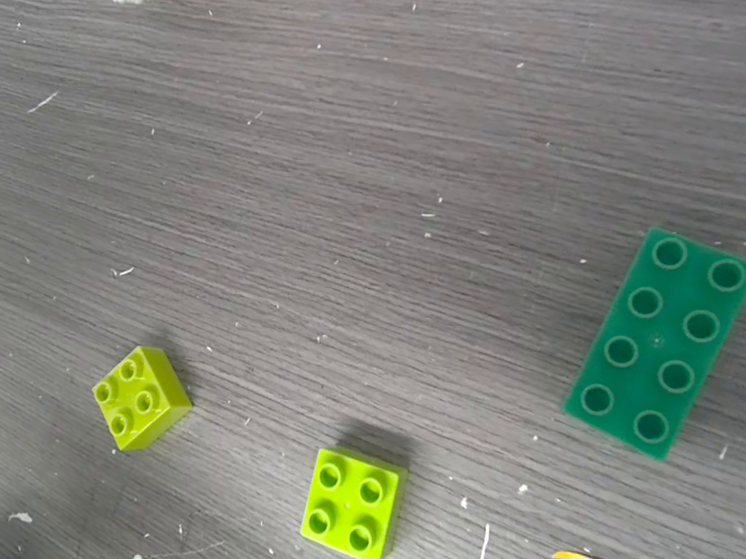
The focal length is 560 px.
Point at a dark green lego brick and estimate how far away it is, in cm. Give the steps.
Position in the image: (686, 289)
Endpoints: (612, 435), (707, 246)
Size in pixels = sqrt((707 - 612)**2 + (435 - 246)**2) = 212 px
Actual size ~ 6.3 cm
Depth = focal length * actual size / size in pixels = 560 * 6.3 / 212 = 16.6 cm
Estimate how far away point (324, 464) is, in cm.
21.6
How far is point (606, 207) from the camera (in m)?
0.208
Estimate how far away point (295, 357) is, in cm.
24.9
